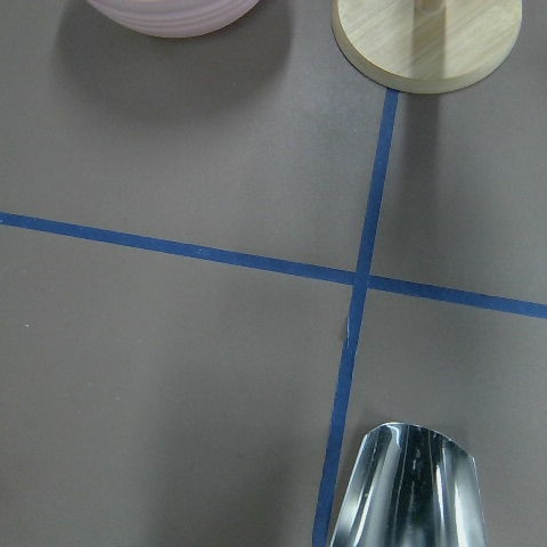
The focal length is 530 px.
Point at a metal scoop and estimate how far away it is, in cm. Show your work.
Position in the image: (411, 496)
Endpoints: (349, 484), (478, 484)
Apparent span = 478 - 349 = 129 px
Actual span ~ 8.3 cm
Depth = focal length * actual span / apparent span = 530 * 8.3 / 129 = 34.1 cm
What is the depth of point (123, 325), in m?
0.397
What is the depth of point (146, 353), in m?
0.391
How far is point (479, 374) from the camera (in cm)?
36.9
